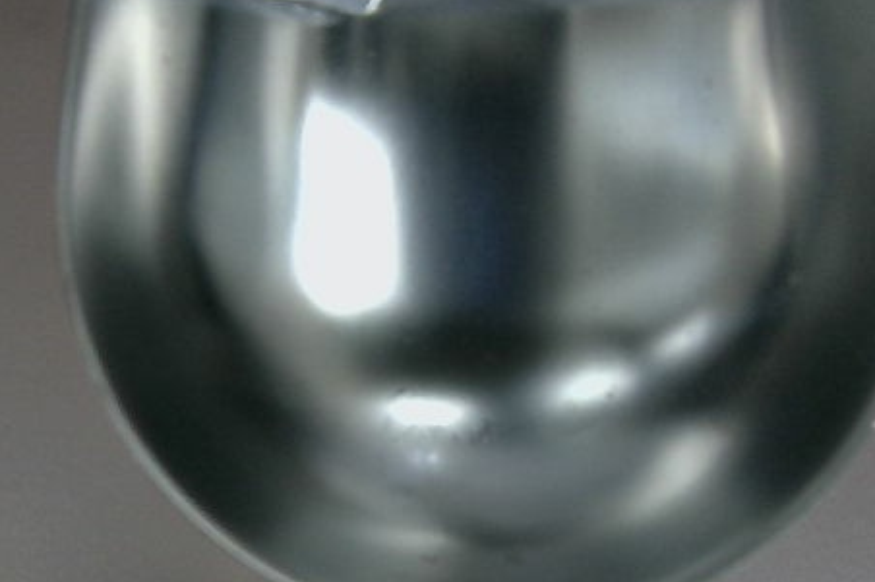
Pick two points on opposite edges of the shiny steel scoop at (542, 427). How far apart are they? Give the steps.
True span ≈ 10.8 cm
Edges: (126, 427), (866, 427)
Span in pixels = 866 − 126 = 740 px
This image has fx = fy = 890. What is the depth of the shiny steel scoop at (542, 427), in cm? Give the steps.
Distance = focal length × true span ÷ span in pixels = 890 × 10.8 ÷ 740 = 13.0 cm
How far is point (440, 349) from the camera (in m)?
0.140
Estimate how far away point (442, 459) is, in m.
0.136
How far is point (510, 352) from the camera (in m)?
0.140
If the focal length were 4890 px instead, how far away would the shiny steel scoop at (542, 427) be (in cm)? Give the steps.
Distance = focal length × true span ÷ span in pixels = 4890 × 10.8 ÷ 740 = 71.4 cm
